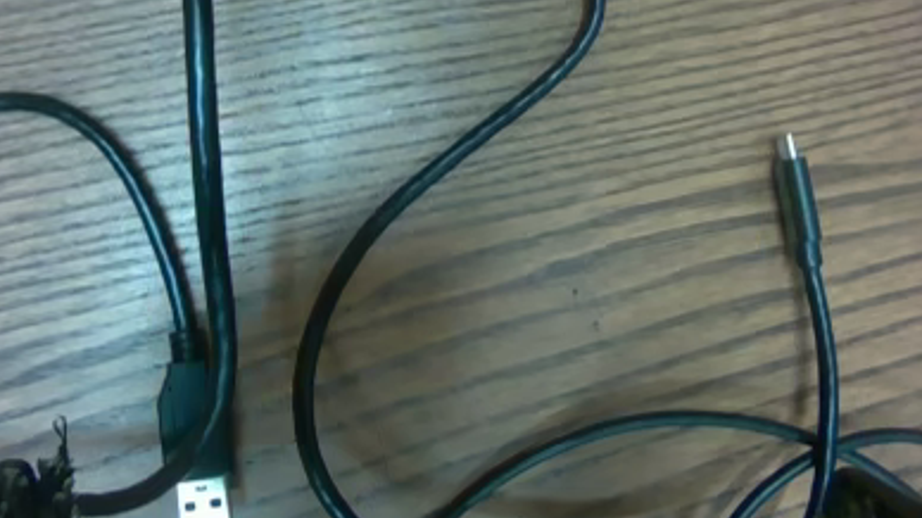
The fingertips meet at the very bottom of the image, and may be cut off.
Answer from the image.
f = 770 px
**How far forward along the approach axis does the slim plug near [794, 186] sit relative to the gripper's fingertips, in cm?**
11.9 centimetres

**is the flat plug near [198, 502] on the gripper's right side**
no

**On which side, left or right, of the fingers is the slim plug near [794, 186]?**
right

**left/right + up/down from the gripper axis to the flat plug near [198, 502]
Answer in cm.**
left 5.9 centimetres, down 6.5 centimetres

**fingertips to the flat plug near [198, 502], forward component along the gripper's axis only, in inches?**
2.6 inches

